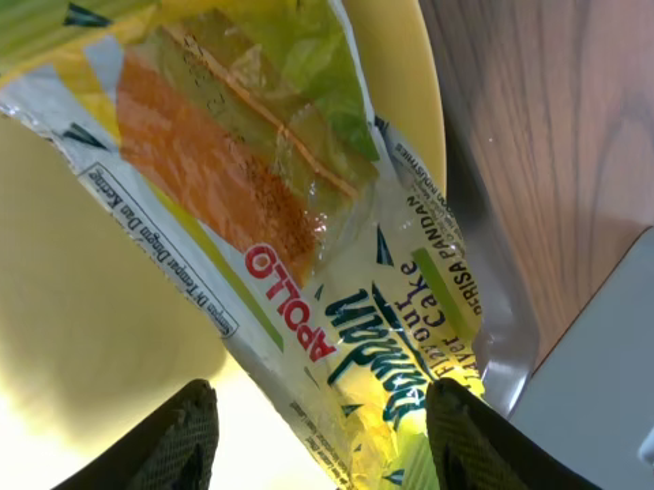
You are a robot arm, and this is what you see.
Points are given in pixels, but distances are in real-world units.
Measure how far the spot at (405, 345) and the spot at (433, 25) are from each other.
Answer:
around 7.8 centimeters
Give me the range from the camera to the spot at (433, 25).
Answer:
around 11.0 centimeters
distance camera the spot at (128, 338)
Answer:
around 9.2 centimeters
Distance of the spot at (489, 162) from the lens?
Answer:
around 14.8 centimeters
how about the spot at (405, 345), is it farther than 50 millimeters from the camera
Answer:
yes
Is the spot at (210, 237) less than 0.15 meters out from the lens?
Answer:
yes
